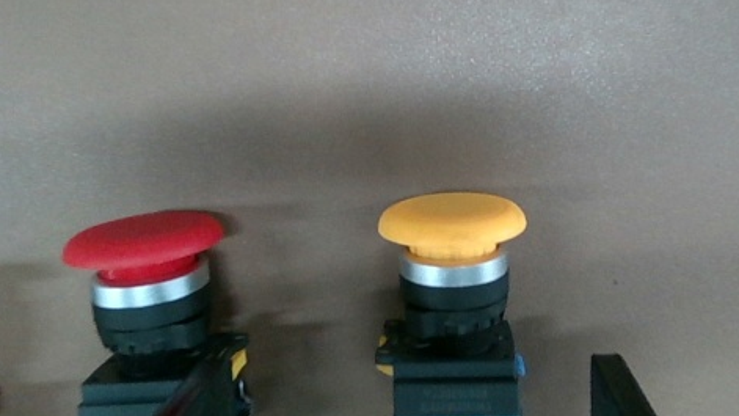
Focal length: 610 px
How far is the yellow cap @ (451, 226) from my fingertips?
From the fingertips, the distance to the yellow cap @ (451, 226) comes to 41 mm.

